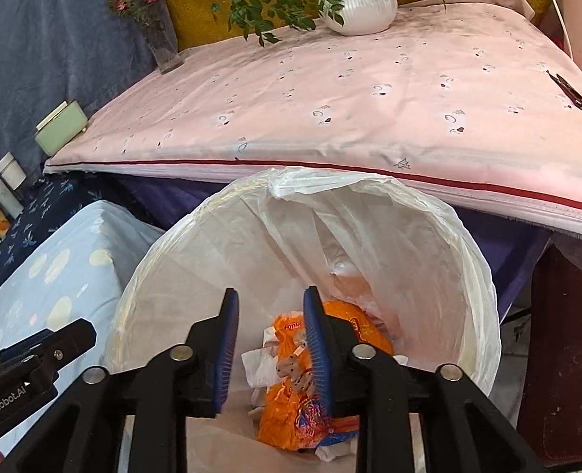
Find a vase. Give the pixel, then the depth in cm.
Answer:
[162, 40], 80.9 cm

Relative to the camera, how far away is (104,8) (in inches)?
26.73

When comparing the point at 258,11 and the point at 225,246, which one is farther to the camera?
the point at 258,11

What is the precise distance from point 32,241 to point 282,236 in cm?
71.2

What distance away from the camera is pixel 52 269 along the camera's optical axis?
311 mm

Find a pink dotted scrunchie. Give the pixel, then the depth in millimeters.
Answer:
(292, 368), 252 millimeters

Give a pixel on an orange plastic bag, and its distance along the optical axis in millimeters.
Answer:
(287, 409), 238 millimeters

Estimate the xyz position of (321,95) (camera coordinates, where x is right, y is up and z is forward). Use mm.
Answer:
(36, 154, 294)

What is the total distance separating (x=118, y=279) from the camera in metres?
0.278

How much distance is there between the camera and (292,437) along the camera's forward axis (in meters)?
0.218

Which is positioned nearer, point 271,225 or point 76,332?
point 76,332

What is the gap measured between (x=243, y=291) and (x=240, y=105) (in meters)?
0.231

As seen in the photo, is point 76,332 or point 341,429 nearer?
point 76,332

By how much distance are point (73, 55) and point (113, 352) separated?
112.8 cm

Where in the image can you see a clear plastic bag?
(363, 187)

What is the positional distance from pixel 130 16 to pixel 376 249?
1.125 m

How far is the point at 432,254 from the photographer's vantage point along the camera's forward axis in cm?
18.4

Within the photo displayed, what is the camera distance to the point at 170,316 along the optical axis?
0.237 m

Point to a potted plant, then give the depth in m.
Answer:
[358,0], 0.384 m

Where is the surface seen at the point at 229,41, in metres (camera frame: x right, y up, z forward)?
(-0.208, 0.690, 0.854)

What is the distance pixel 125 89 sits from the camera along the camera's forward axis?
0.950m

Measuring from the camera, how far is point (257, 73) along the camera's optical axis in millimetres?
434
